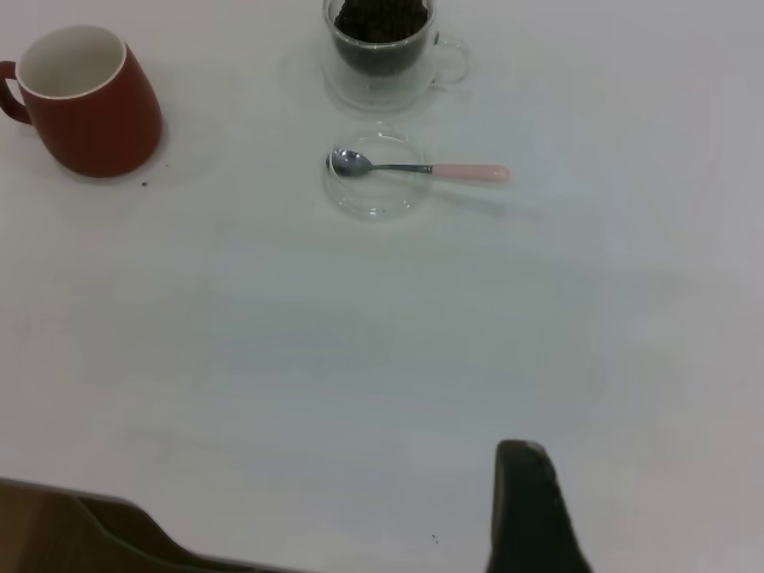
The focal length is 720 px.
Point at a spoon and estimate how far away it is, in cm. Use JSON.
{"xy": [349, 164], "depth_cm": 57.3}
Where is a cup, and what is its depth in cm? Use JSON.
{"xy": [91, 106], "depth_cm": 51.3}
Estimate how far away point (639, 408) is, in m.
0.480
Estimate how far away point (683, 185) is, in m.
0.563
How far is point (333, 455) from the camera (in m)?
0.466
